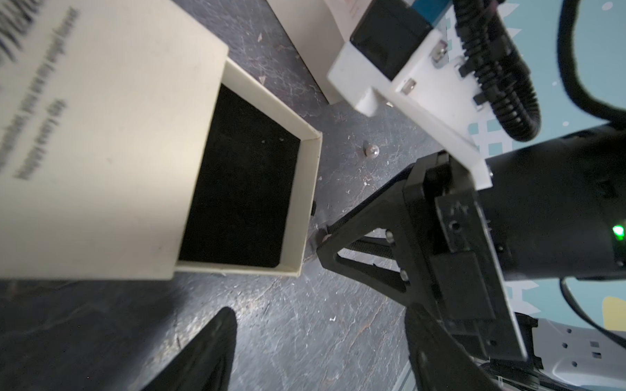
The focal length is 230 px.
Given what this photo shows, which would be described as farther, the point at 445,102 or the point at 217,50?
the point at 445,102

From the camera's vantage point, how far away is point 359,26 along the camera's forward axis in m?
0.110

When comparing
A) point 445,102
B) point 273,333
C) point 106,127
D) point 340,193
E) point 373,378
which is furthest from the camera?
point 373,378

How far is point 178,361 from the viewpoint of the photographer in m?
0.071

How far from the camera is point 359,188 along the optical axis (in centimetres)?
22.5

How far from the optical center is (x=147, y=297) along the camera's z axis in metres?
0.095

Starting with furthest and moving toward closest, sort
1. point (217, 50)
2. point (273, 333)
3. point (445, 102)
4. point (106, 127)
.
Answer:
point (273, 333)
point (445, 102)
point (217, 50)
point (106, 127)

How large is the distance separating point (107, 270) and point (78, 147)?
0.028m

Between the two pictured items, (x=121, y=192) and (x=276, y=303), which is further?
(x=276, y=303)

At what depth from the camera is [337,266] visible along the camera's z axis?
16.3 centimetres

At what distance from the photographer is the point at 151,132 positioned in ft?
0.223

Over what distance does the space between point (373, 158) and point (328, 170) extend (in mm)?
84

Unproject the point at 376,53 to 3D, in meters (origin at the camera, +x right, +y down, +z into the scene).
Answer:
(0.030, -0.064, 0.109)

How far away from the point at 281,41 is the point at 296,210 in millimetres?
108

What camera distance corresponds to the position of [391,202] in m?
0.115

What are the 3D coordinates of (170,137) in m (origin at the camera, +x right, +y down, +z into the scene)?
(-0.043, -0.017, 0.072)

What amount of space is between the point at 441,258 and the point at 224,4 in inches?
6.27

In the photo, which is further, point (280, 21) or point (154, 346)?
point (280, 21)

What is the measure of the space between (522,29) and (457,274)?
0.788 m

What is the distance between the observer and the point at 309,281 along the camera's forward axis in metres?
0.166

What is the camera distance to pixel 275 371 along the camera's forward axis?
0.142m

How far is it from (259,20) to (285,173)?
0.299ft

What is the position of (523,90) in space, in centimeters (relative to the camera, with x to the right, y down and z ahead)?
(10.1, -4.7, 10.8)
